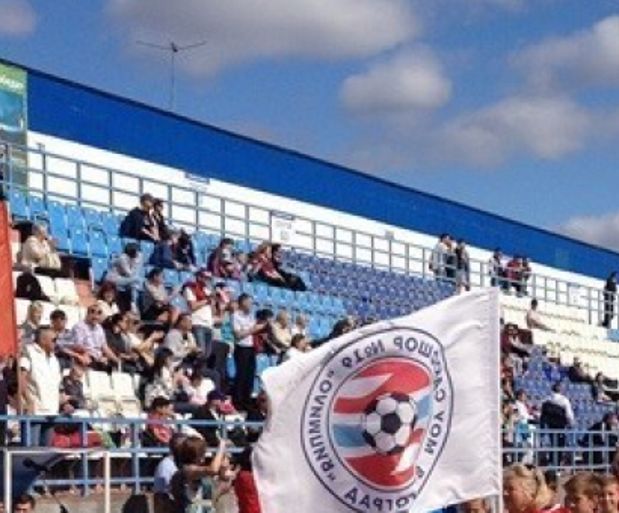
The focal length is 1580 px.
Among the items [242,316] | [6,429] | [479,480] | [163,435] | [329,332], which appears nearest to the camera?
[479,480]

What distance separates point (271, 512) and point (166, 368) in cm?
1126

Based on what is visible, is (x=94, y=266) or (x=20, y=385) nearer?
(x=20, y=385)

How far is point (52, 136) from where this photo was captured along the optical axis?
29.7m

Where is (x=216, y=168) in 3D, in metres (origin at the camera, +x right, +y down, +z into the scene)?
(-2.00, -1.90, 34.71)

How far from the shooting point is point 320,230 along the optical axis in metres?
36.9

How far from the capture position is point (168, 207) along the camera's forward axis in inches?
1171

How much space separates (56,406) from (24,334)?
1358 millimetres

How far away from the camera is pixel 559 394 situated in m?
28.1

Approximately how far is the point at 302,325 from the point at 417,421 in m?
15.8

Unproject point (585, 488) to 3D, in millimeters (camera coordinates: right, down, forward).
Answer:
(1773, 1491, 10036)

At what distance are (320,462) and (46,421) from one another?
8.11 metres

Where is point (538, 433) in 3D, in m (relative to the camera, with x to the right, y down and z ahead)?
(3.81, 2.96, 26.12)

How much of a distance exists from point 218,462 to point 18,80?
43.6ft

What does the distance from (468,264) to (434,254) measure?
194cm

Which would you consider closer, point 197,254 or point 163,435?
point 163,435

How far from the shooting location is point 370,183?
39871 mm

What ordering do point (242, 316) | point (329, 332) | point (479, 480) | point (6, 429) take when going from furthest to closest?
point (329, 332) → point (242, 316) → point (6, 429) → point (479, 480)

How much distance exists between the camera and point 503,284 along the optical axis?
3858cm

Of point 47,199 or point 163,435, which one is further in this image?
point 47,199

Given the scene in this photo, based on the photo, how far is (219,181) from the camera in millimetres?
34620

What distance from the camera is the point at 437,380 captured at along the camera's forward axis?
8975 millimetres

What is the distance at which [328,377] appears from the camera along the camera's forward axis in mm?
9265
